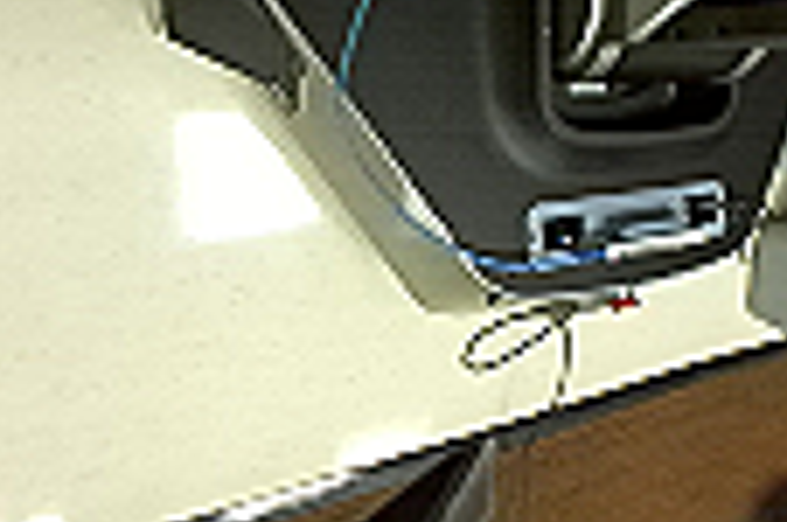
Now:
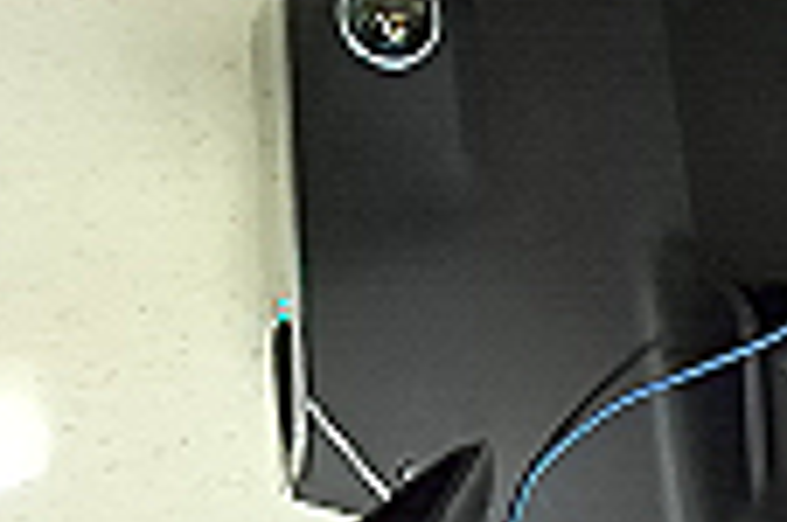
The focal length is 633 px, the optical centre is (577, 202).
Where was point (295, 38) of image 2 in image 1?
out of view
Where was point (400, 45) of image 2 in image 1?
out of view
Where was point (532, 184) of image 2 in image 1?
out of view
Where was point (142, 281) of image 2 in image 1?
out of view
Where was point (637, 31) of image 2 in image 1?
out of view
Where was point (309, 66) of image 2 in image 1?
out of view
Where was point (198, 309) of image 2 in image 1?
out of view
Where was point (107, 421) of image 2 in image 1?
out of view
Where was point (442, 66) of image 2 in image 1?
out of view
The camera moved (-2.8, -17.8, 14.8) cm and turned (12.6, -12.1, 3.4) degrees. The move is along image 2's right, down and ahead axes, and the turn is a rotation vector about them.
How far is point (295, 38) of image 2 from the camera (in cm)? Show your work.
Match in image 1: out of view, so can't triangulate
Estimated depth ≈ 33.0 cm
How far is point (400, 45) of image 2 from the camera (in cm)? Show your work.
Match in image 1: out of view, so can't triangulate
Estimated depth ≈ 34.3 cm
